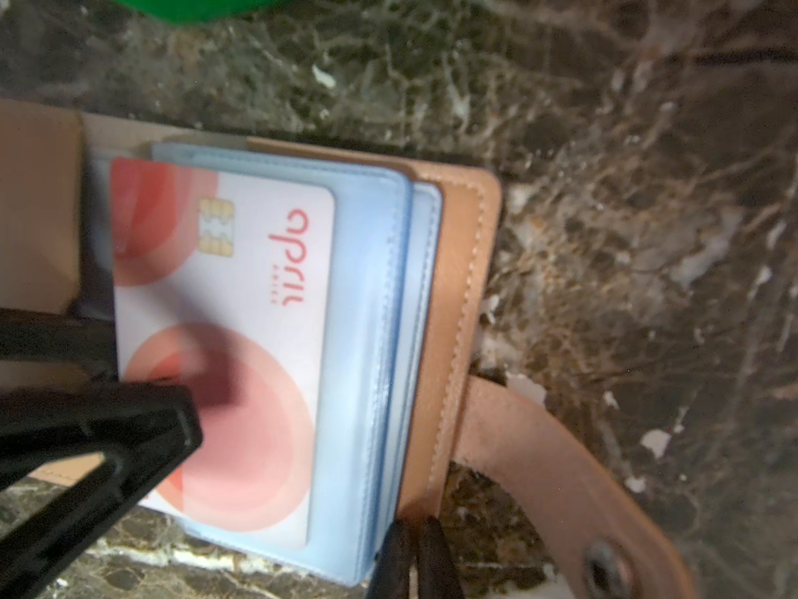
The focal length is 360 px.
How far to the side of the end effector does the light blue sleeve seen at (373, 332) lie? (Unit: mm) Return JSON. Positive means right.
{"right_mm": -8}
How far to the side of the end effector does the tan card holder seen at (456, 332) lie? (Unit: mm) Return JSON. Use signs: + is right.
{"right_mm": 10}
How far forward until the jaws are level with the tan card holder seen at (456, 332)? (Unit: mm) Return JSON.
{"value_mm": 9}
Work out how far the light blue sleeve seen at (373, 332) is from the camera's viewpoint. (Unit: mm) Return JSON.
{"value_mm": 76}
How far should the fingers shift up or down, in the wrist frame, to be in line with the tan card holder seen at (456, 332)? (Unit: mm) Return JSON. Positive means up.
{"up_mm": 51}
